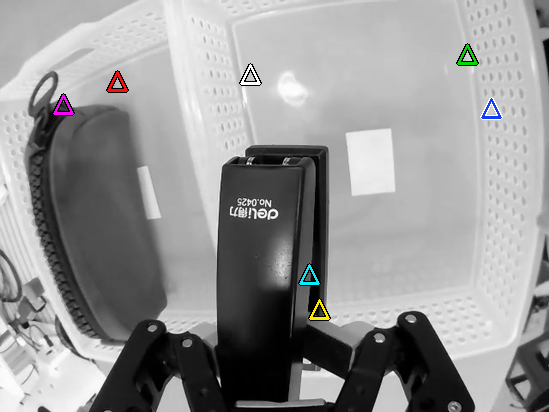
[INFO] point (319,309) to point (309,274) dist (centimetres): 4
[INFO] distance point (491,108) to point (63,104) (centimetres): 32
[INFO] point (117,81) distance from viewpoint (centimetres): 24
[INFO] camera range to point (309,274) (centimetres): 10
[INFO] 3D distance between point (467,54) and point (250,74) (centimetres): 17
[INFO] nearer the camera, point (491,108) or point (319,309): point (319,309)
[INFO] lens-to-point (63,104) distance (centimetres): 19
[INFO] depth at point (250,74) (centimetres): 23
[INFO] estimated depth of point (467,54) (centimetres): 19
